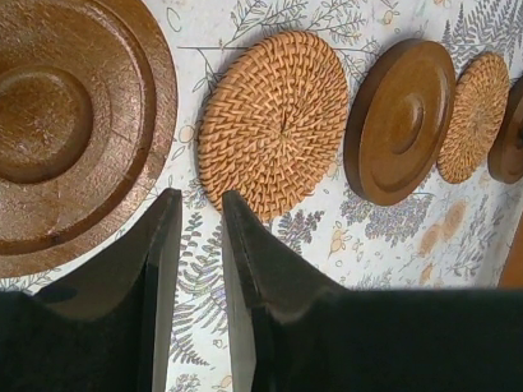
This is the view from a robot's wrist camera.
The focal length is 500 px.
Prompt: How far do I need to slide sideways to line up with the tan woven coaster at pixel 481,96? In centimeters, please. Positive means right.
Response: +21.6

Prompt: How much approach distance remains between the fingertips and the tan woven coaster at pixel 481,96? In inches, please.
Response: 7.5

